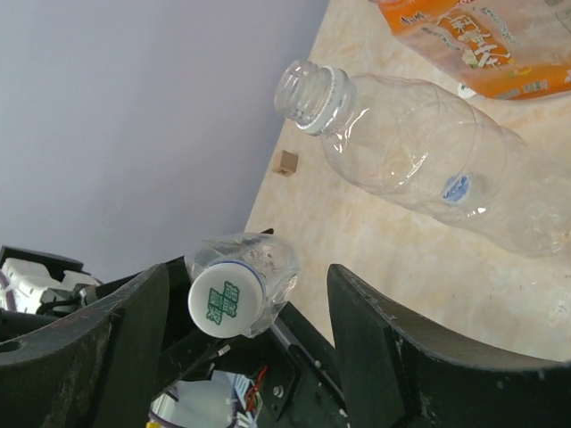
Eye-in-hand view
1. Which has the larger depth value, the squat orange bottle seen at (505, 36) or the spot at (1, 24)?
The spot at (1, 24)
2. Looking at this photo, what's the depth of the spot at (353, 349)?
11.0 cm
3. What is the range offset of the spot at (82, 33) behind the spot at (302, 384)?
19.5 cm
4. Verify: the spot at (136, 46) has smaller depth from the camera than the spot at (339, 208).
No
